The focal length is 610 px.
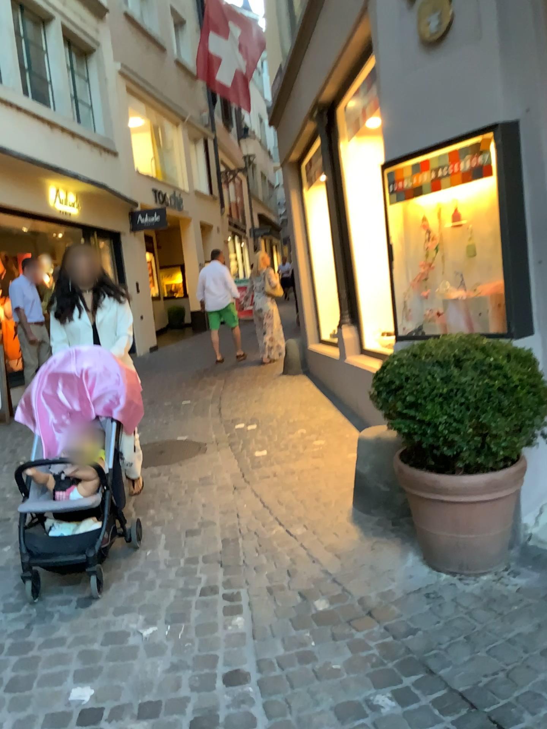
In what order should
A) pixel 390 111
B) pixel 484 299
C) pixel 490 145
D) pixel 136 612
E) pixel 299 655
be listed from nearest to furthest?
1. pixel 299 655
2. pixel 136 612
3. pixel 490 145
4. pixel 484 299
5. pixel 390 111

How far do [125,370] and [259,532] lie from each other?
114 cm

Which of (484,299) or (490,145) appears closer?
(490,145)

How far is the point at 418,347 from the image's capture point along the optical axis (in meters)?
2.71

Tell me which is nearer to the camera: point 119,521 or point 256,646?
point 256,646

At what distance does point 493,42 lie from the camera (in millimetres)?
2721

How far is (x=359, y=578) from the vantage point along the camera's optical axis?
2664 mm

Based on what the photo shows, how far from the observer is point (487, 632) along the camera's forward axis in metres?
2.19

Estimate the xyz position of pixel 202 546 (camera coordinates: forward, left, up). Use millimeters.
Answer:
(3150, 364, -991)

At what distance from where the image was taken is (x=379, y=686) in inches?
77.9

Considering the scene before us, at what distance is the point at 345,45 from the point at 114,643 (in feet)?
12.8

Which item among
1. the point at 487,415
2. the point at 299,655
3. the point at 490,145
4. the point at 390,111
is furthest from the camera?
the point at 390,111

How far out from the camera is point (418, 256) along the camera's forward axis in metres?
3.36

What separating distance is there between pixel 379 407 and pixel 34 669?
66.6 inches

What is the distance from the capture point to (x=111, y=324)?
3576mm

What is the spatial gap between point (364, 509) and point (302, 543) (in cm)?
44

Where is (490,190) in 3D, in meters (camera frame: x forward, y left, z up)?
(2.86, -1.03, 0.78)

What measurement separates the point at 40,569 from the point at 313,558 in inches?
50.7

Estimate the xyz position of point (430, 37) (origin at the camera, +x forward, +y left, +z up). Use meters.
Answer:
(2.95, -0.77, 1.56)

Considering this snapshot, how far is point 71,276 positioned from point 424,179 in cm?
209

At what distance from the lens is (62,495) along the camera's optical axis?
2805mm

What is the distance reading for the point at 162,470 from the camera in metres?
4.53
